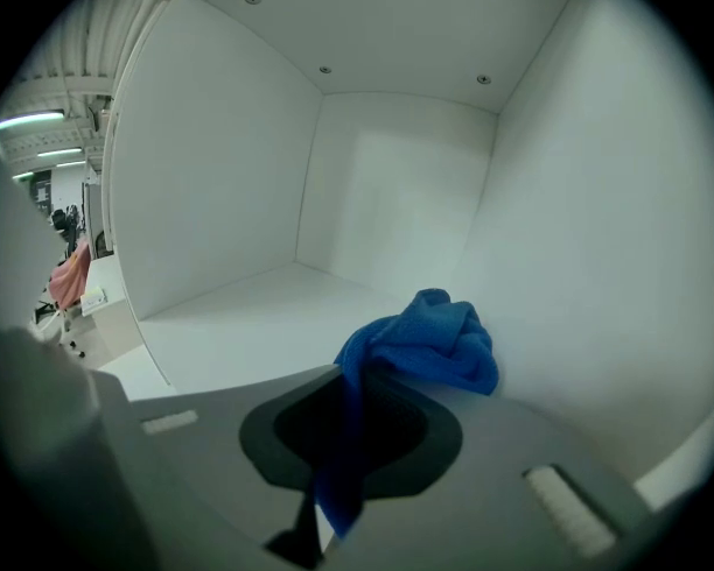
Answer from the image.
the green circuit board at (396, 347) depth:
green circuit board not found
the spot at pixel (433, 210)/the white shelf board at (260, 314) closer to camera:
the white shelf board at (260, 314)
